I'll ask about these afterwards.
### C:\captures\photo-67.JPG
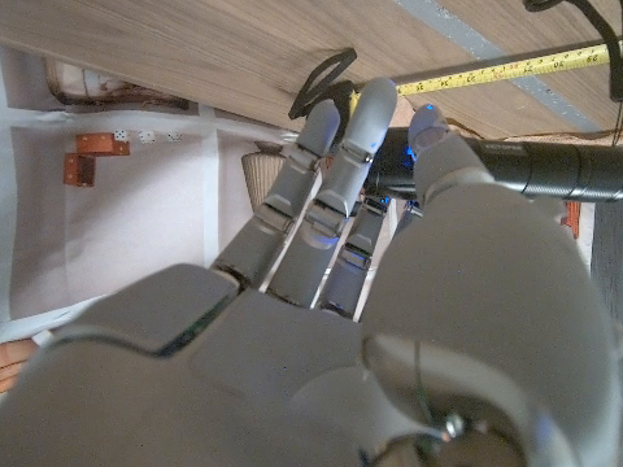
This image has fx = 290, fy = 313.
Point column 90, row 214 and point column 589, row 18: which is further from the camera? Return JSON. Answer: {"value": "point column 90, row 214"}
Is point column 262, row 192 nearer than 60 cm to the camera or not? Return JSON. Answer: {"value": true}
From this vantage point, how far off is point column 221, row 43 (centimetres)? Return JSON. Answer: {"value_cm": 28.7}
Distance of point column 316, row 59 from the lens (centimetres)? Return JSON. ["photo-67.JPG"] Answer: {"value_cm": 29.1}
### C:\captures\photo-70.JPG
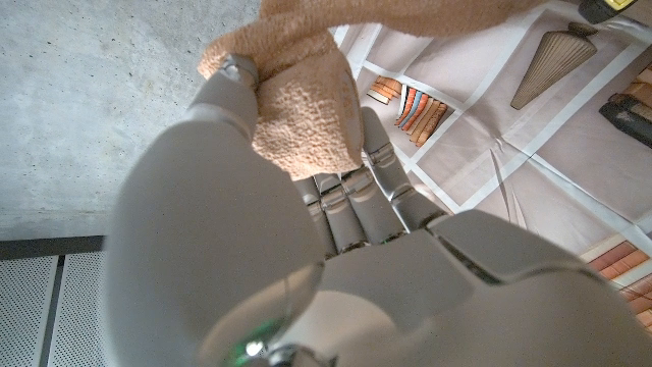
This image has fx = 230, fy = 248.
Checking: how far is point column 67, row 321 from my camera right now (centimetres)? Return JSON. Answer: {"value_cm": 91.8}
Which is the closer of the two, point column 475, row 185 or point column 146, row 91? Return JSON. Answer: {"value": "point column 475, row 185"}
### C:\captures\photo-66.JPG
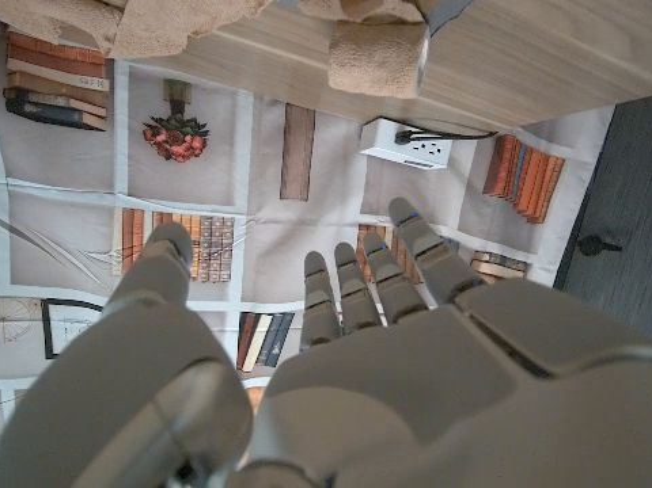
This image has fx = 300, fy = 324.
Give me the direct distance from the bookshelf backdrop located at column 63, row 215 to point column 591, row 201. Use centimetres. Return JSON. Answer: {"value_cm": 184.9}
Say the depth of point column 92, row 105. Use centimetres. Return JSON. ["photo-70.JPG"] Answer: {"value_cm": 73.7}
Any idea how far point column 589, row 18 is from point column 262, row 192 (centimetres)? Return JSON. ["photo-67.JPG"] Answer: {"value_cm": 37.7}
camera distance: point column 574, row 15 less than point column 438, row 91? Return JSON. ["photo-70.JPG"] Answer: {"value": true}
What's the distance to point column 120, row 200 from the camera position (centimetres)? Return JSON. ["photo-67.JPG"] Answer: {"value_cm": 36.5}
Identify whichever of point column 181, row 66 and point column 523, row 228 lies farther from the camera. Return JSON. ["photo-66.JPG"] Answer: {"value": "point column 523, row 228"}
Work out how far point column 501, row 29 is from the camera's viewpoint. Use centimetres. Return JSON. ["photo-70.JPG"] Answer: {"value_cm": 45.4}
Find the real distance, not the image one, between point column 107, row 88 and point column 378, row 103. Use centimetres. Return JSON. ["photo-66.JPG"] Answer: {"value_cm": 40.7}
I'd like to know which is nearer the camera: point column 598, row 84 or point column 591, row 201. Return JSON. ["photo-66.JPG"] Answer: {"value": "point column 598, row 84"}
